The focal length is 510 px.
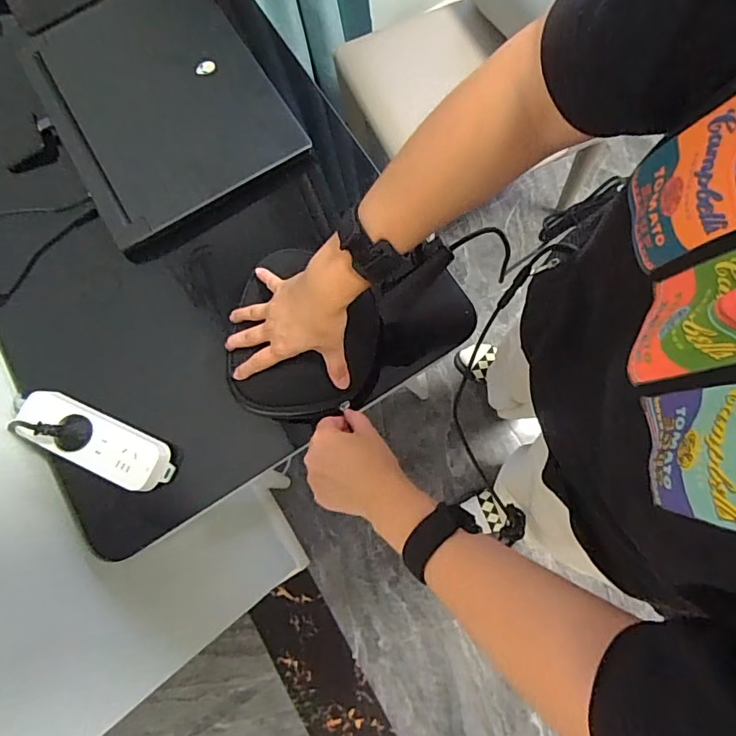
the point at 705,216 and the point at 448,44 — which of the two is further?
the point at 448,44

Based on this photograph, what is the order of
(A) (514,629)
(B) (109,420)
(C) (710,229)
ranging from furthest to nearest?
(B) (109,420)
(A) (514,629)
(C) (710,229)

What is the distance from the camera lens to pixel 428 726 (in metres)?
1.251

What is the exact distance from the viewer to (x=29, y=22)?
74.2 centimetres

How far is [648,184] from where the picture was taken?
0.268 metres

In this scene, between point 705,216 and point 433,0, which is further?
point 433,0

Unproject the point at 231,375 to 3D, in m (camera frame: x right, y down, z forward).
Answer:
(-0.143, 0.006, 0.542)

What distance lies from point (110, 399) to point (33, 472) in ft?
0.603

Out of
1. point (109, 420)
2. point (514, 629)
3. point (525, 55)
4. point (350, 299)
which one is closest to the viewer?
point (525, 55)

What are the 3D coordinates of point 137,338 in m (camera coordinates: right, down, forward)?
(-0.332, -0.046, 0.750)

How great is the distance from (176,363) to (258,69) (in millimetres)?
433

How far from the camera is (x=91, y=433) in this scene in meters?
0.571

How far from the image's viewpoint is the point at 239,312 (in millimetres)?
540

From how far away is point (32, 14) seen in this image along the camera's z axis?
74.0 cm

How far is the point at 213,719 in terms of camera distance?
1267mm

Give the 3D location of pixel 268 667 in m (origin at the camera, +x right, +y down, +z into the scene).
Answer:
(-0.236, 0.711, 1.298)

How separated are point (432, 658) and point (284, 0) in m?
1.552

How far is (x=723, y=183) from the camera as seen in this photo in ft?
0.666

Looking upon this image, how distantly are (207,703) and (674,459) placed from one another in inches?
53.58

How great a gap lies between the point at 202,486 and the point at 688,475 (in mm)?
706

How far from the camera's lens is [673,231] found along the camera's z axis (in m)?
0.241

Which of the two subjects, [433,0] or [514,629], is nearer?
[514,629]

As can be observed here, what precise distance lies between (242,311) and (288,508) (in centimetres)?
88.9
